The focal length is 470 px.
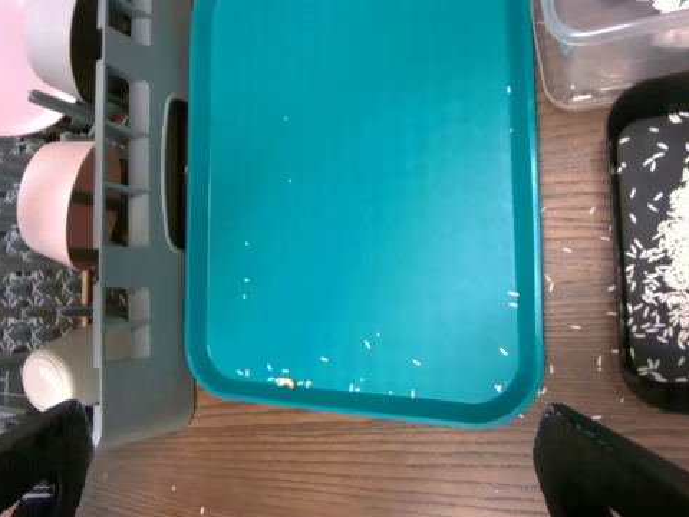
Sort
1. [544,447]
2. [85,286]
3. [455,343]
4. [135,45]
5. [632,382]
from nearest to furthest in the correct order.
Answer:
[544,447] < [632,382] < [455,343] < [135,45] < [85,286]

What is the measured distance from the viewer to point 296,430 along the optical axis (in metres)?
0.397

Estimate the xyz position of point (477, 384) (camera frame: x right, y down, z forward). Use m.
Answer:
(0.094, 0.089, 0.339)

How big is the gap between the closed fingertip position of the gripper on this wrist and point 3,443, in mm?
53

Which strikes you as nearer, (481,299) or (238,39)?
(481,299)

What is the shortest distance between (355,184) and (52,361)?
288mm

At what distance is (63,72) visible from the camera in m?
0.378

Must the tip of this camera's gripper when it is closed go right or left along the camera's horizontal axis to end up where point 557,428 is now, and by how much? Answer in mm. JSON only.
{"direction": "right", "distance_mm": 47}

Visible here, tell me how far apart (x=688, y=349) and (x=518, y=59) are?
21.5cm

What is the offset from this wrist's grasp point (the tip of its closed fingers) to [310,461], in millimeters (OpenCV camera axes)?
(-22, 136, 295)

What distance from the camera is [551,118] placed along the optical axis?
0.331m

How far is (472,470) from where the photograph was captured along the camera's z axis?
340mm

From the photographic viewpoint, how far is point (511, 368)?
331mm

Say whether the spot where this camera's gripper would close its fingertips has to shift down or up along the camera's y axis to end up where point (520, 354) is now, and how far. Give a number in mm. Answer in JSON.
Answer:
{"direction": "down", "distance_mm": 31}

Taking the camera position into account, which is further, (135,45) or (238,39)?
(238,39)

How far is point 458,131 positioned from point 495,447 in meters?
0.229

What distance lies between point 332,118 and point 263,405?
0.258m

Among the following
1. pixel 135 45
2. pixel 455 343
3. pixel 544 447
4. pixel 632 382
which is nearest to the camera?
pixel 544 447

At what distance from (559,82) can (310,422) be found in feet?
1.041

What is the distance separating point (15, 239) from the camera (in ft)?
1.701

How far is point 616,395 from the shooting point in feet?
1.013

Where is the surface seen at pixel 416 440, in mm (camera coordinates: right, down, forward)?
(54, 137, 357)

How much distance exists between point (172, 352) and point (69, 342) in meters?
0.087

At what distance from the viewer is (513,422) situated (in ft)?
1.086

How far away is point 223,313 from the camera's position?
42.9cm

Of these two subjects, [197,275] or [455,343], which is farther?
[197,275]

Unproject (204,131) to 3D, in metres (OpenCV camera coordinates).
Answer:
(-0.137, -0.124, 0.446)
